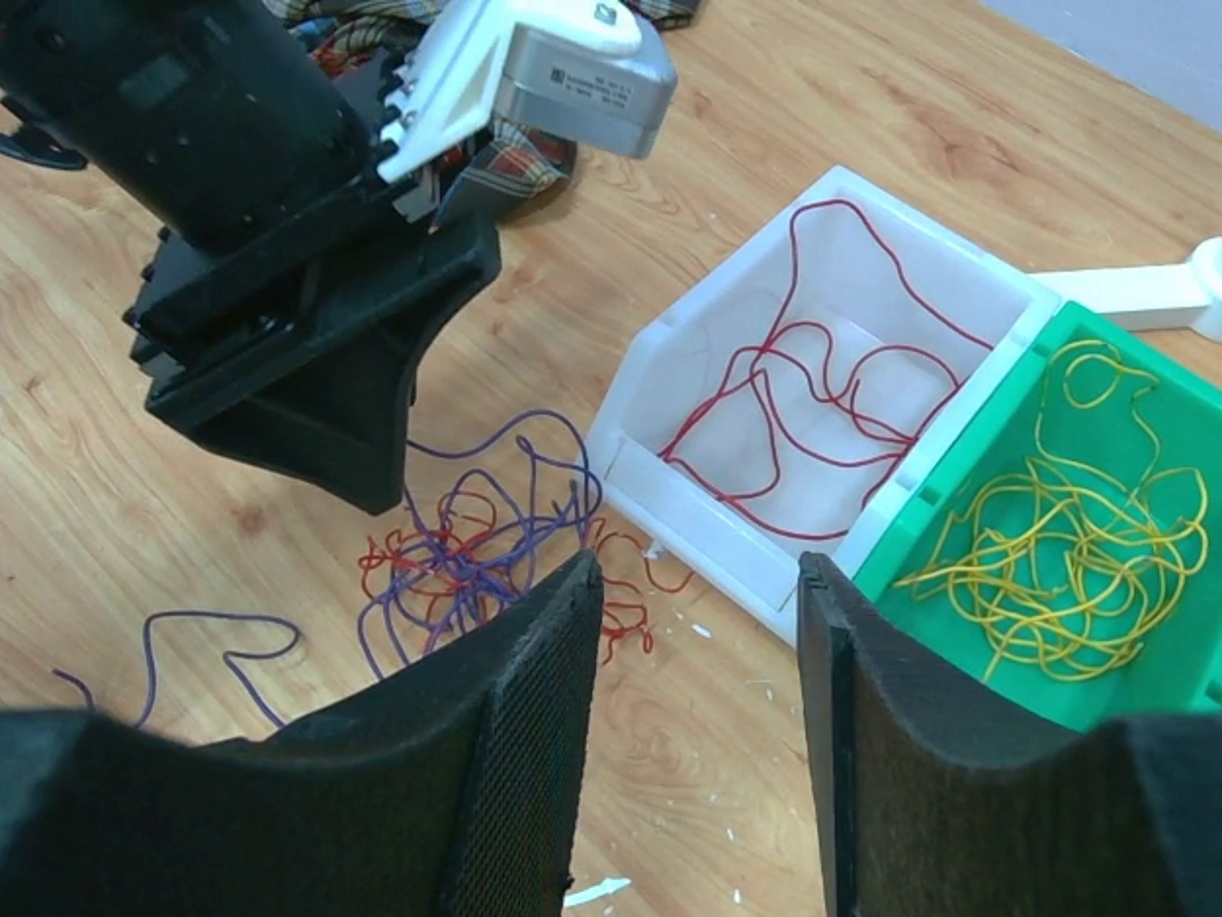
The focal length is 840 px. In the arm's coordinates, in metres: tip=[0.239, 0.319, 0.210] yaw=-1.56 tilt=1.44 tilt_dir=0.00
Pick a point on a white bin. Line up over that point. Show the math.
White bin: pixel (988, 298)
Going straight down, the gripper lands at: (670, 802)
Error right in the picture: about 0.126 m
Error up in the picture: about 0.194 m
Picture right, in the arm's axes = (cos(yaw), sin(yaw)) = (cos(-1.56), sin(-1.56)) = (0.011, -1.000)
Picture up, in the arm's axes = (-sin(yaw), cos(yaw)) = (1.000, 0.011)
Move = error right * picture right + error up * picture up = 0.126 * (0.011, -1.000) + 0.194 * (1.000, 0.011) = (0.195, -0.124) m
Target = tip + move = (0.239, 0.319) + (0.195, -0.124) = (0.434, 0.195) m
Length of the move = sqrt(0.195^2 + (-0.124)^2) = 0.231 m
Lined up already (within 0.02 m)? 0.231 >= 0.02, so no
